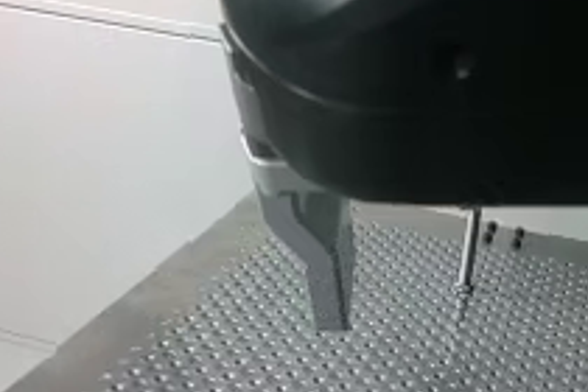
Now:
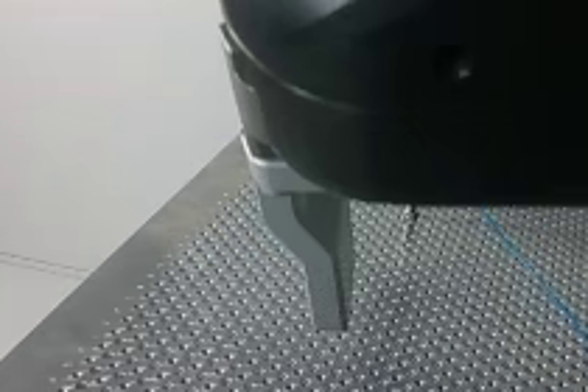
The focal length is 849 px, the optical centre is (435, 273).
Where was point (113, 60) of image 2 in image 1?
[126, 118]
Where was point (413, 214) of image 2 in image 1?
[465, 287]
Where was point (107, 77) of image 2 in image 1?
[120, 137]
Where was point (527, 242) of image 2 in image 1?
out of view
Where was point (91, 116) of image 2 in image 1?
[100, 180]
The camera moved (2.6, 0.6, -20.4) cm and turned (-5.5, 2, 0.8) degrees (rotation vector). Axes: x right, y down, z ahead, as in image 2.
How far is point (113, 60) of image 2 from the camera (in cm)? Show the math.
In image 1: (126, 118)
Lens distortion: small
Corrected for the turn = (126, 118) rotated by (5.5, -2, -0.8) degrees = (82, 34)
Parallax in x = 82 - 113 = -31 px
Pixels from centre = 82 - 435 = -353 px
Depth = (focal length * move right - pixels from centre * move ahead) / parallax = (849 * 2.6 - (-353) * (-20.4)) / (-31) = (2207.4 - 7201.2) / (-31) = -4993.8 / (-31) = 161.1 cm
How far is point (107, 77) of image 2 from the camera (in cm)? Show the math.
In image 1: (120, 137)
Lens distortion: small
Corrected for the turn = (120, 137) rotated by (5.5, -2, -0.8) degrees = (76, 54)
Parallax in x = 76 - 107 = -31 px
Pixels from centre = 76 - 435 = -359 px
Depth = (focal length * move right - pixels from centre * move ahead) / parallax = (849 * 2.6 - (-359) * (-20.4)) / (-31) = (2207.4 - 7323.6) / (-31) = -5116.2 / (-31) = 165.0 cm
